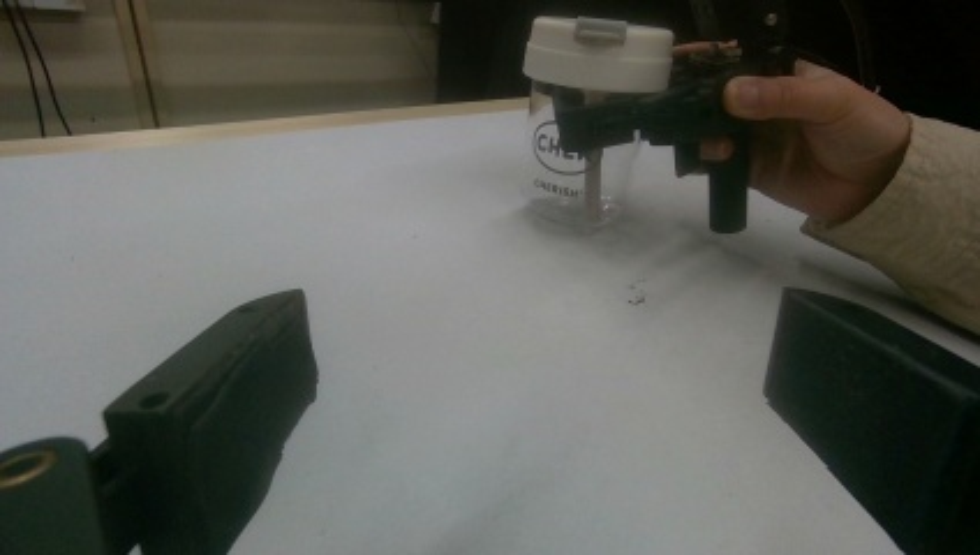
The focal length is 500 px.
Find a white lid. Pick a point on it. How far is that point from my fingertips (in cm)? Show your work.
Where the fingertips would meet: at (533, 311), depth ≈ 11.4 cm
White lid: at (592, 54), depth ≈ 26.1 cm
Forward = object depth - fingertip depth = 26.1 - 11.4 = 14.7 cm
Right of the fingertips ≈ 4.4 cm
Down from the fingertips ≈ -12.4 cm
Total distance = √(forward² + right² + down²) = √(14.7² + 4.4² + (-12.4)²) = 19.7 cm
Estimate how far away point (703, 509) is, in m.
0.17
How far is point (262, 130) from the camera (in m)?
0.48
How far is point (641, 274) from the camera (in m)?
0.30
